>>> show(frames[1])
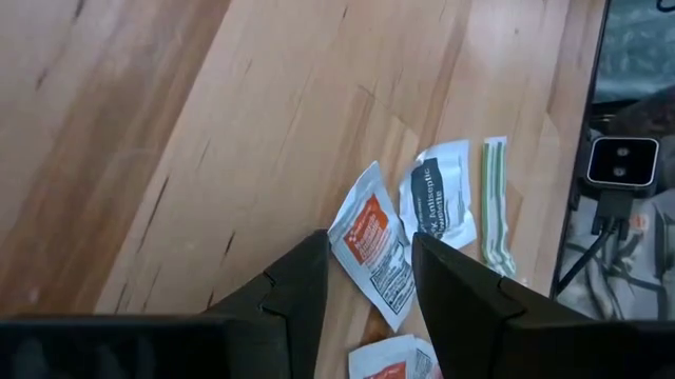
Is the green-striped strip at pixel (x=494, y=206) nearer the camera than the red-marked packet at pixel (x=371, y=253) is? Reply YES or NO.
NO
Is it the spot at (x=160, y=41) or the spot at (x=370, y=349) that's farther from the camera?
spot at (x=370, y=349)
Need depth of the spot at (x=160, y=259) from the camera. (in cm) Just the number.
8.4
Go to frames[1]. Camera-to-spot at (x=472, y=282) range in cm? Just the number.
7.1
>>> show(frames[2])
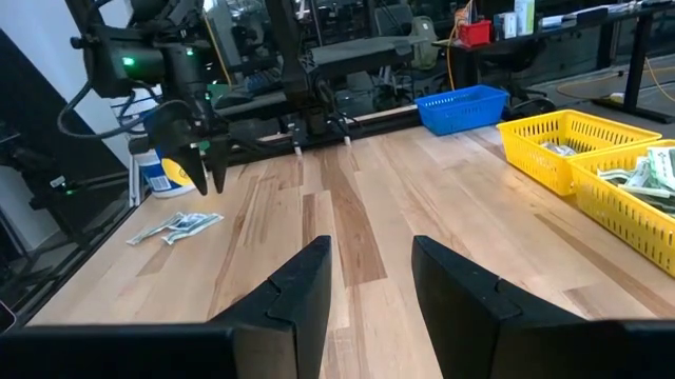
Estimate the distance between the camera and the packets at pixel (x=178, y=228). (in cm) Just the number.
51.8
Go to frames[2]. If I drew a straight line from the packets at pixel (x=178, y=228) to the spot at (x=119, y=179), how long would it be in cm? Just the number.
29.8
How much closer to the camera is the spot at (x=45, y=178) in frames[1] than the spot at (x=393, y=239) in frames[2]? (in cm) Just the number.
32.5
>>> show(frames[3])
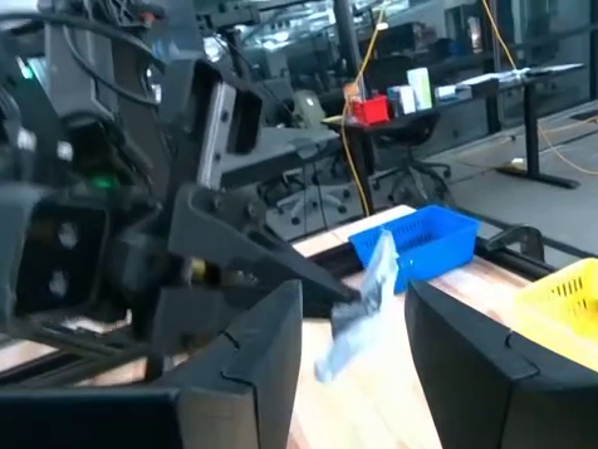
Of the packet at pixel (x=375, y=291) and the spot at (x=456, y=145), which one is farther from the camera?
spot at (x=456, y=145)
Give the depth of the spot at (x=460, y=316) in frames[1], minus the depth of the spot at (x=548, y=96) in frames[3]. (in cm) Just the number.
-383.1
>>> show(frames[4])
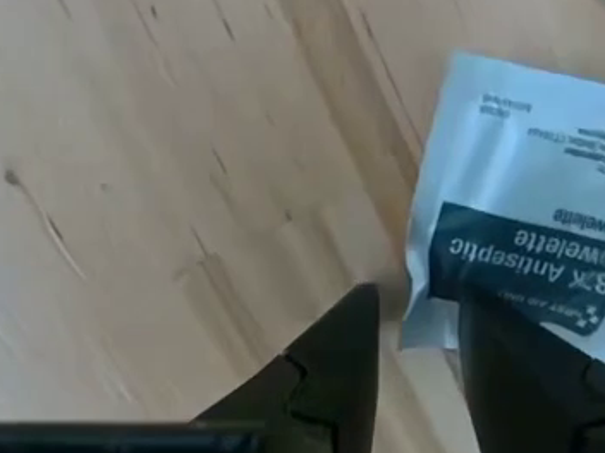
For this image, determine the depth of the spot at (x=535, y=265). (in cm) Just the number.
10.1
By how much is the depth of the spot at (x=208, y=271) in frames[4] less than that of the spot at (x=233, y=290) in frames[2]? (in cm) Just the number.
25.7
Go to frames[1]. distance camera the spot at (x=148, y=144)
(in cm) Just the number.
8.0
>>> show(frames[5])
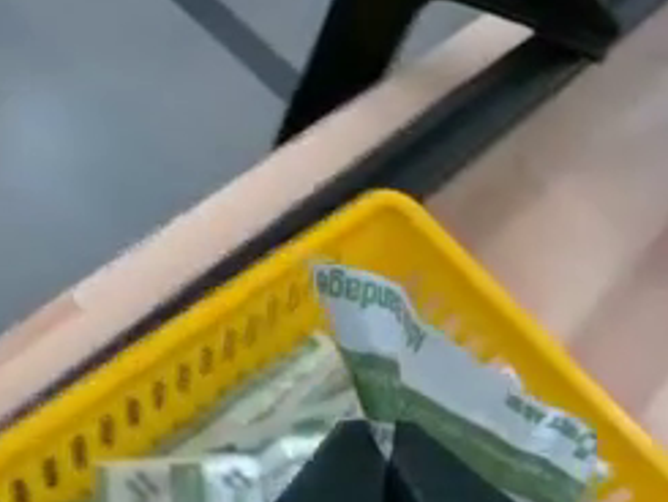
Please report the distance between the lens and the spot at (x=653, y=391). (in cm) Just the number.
28.4
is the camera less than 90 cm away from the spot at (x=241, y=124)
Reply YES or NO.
NO
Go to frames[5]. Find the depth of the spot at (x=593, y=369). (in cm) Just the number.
28.1
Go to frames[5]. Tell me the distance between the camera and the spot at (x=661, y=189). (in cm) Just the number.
34.0
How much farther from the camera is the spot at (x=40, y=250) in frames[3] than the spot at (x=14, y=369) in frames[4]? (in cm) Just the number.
2.7
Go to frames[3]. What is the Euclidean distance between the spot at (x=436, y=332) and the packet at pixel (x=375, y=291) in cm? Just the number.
6.4
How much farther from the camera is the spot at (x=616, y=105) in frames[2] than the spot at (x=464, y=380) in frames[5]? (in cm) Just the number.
294.0
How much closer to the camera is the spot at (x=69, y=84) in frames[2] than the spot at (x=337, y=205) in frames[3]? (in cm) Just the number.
125.5
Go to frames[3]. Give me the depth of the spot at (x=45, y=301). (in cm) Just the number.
14.9
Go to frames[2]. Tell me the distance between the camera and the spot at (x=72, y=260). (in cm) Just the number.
48.5
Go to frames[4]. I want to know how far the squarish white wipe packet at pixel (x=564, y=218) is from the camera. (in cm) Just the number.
10.0
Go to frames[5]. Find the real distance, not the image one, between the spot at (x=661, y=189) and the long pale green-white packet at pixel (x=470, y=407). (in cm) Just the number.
25.3
